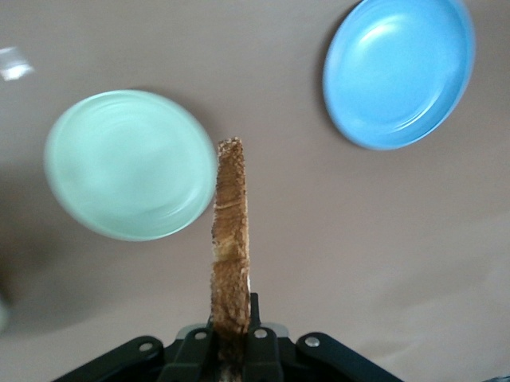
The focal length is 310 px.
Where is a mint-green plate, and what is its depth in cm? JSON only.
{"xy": [130, 159], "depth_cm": 40.0}
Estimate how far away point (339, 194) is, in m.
0.476
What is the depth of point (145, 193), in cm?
42.1
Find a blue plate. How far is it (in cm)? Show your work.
Position in the image: (401, 56)
Endpoints: (323, 74), (469, 74)
Apparent span = 469 - 323 = 146 px
Actual span: about 19.8 cm
Depth = focal length * actual span / apparent span = 310 * 19.8 / 146 = 42.0 cm
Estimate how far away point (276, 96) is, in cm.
40.3
